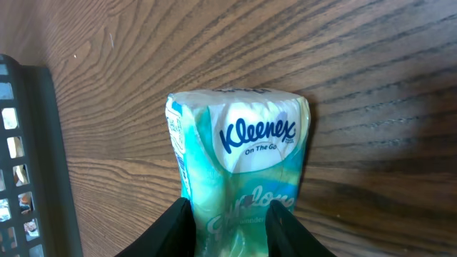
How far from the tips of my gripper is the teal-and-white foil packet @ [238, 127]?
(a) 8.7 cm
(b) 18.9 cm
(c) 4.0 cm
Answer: (c) 4.0 cm
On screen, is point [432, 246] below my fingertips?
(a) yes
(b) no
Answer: (a) yes
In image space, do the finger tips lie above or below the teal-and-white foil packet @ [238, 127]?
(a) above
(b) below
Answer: (b) below
